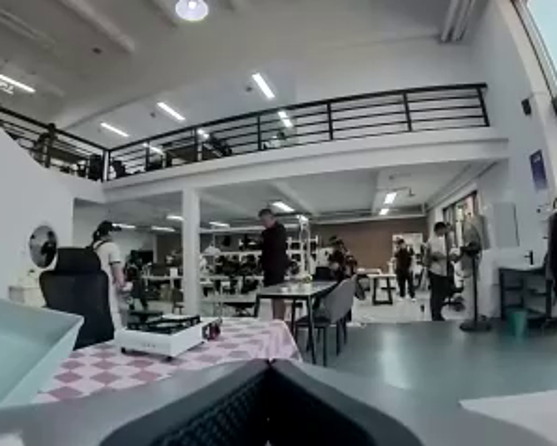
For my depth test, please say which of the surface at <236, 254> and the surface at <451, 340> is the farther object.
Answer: surface at <236, 254>
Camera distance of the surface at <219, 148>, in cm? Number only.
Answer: 529
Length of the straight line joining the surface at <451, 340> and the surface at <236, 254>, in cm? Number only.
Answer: 360
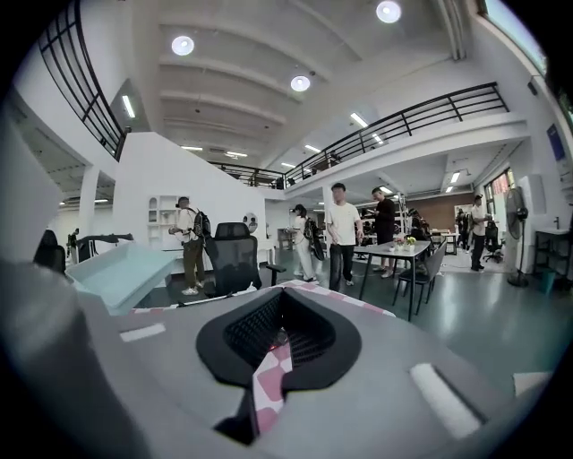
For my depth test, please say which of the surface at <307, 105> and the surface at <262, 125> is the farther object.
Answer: surface at <262, 125>
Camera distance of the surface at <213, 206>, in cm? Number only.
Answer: 317
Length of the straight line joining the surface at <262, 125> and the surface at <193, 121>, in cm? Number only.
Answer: 345
